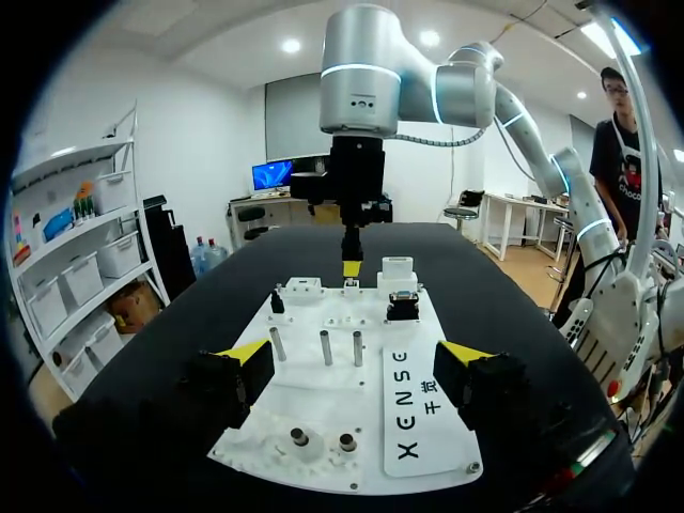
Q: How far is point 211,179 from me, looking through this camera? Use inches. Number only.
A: 81.7
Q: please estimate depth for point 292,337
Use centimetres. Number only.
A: 25.4
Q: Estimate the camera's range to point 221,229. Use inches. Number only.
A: 92.9
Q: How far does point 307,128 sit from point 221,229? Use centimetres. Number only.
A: 180.6
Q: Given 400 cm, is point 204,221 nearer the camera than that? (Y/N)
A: Y
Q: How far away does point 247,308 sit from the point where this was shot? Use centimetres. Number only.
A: 32.6
